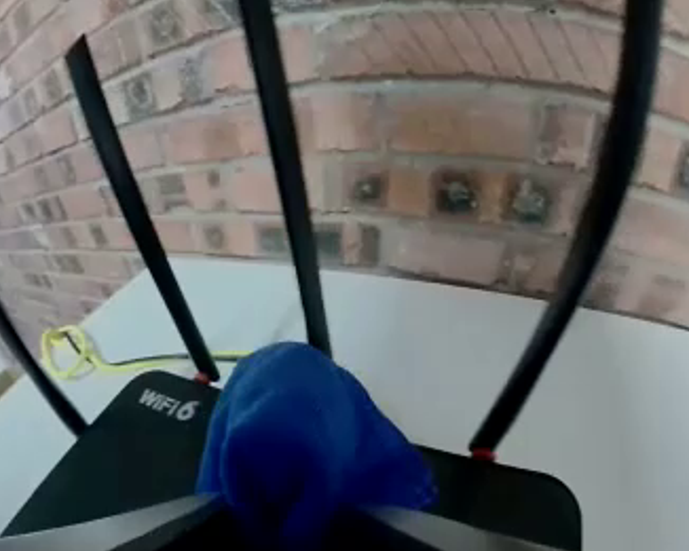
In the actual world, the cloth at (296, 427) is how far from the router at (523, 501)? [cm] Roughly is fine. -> About 11 centimeters.
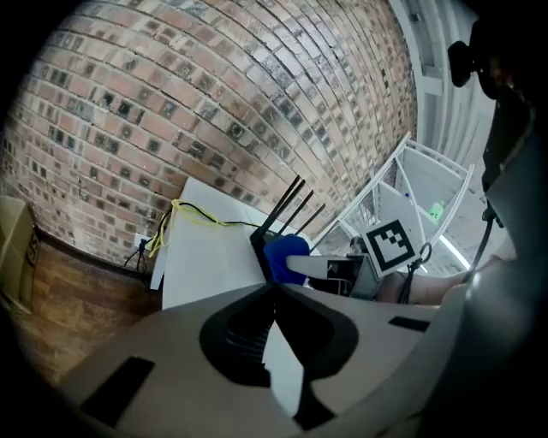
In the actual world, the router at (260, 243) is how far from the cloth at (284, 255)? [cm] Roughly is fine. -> About 13 centimeters.
